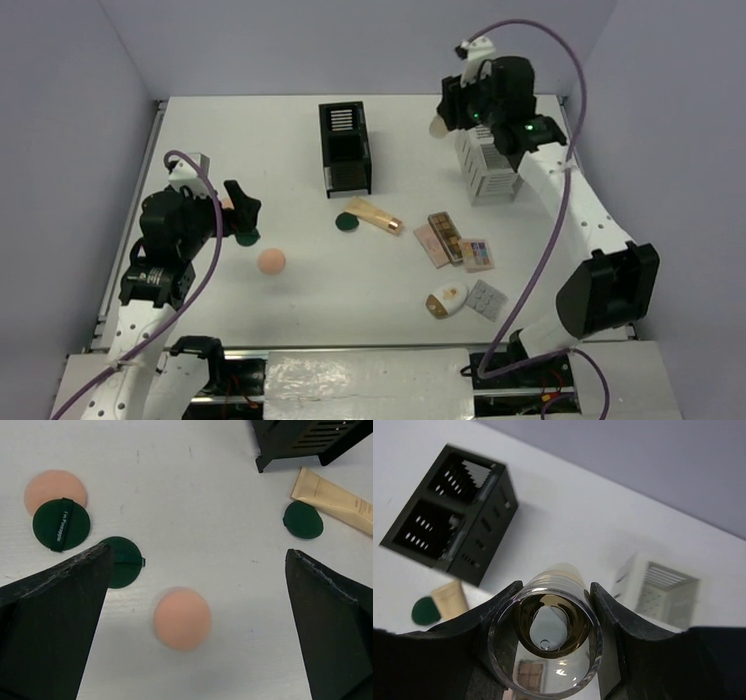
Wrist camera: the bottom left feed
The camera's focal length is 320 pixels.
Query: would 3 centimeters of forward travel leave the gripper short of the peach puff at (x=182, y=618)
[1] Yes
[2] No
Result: 1
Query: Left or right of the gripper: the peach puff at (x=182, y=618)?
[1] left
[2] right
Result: 1
